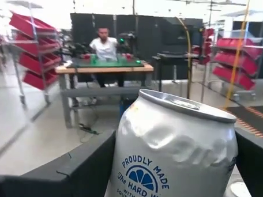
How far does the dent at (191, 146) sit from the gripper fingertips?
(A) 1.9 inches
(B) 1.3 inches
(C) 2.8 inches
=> B
